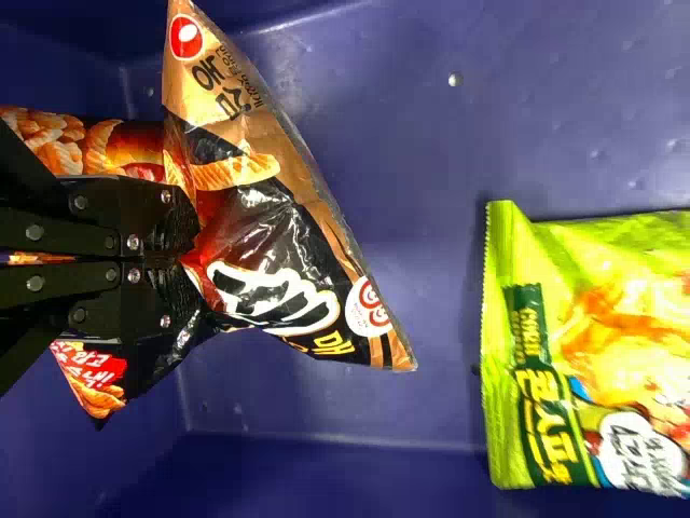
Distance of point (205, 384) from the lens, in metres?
0.267
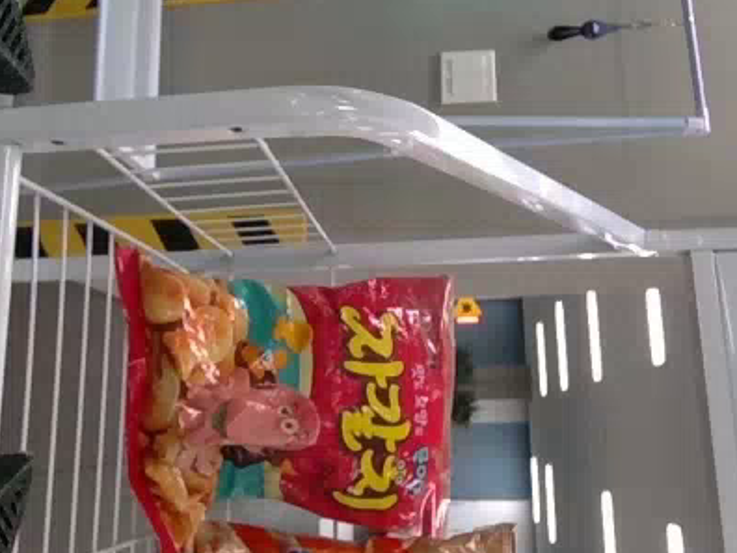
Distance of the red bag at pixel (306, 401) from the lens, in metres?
0.414
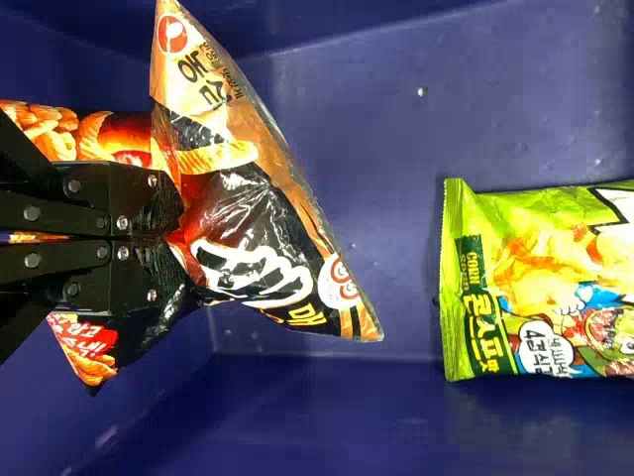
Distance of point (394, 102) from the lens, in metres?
0.219
